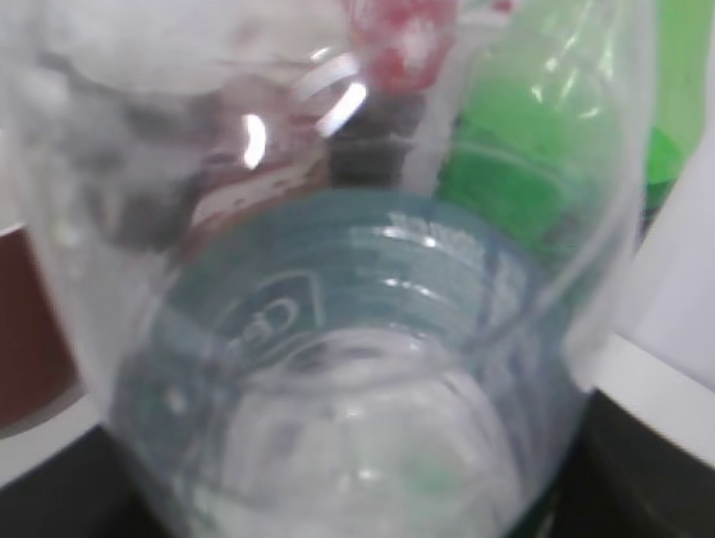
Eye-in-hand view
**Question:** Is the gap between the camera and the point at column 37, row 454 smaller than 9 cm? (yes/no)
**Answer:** No

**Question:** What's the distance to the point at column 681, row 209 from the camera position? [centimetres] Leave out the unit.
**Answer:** 30.8

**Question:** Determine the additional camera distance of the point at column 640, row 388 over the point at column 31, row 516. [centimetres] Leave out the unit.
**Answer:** 24.6

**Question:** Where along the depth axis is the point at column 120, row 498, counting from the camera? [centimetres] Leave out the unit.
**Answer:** 7.1

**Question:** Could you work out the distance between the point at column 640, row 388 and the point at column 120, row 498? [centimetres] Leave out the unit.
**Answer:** 29.7

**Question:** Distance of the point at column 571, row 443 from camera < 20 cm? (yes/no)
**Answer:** Yes

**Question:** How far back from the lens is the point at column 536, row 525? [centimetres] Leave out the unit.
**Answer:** 9.2

